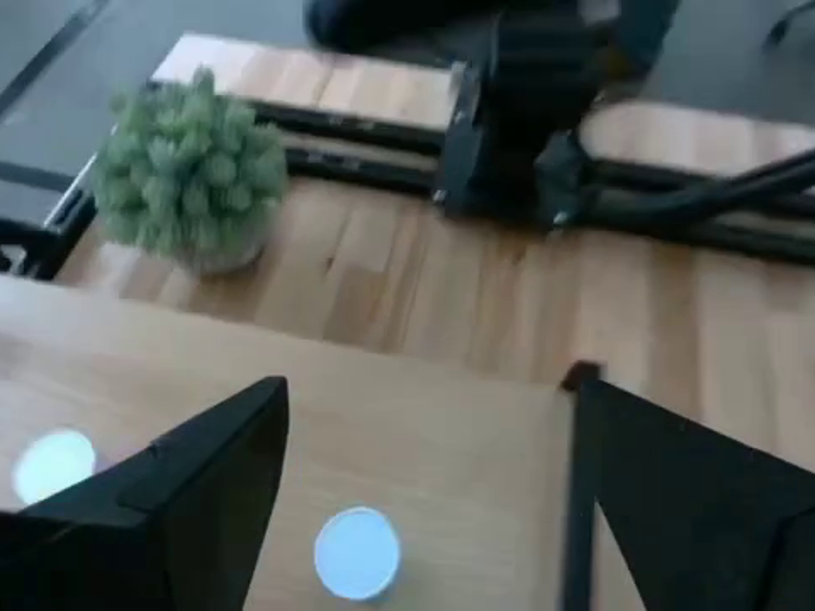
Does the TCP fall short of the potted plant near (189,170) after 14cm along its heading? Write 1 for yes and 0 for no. 1
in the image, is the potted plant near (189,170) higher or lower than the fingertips In the image, the potted plant near (189,170) appears higher than the fingertips.
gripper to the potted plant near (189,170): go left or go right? Left, that's it.
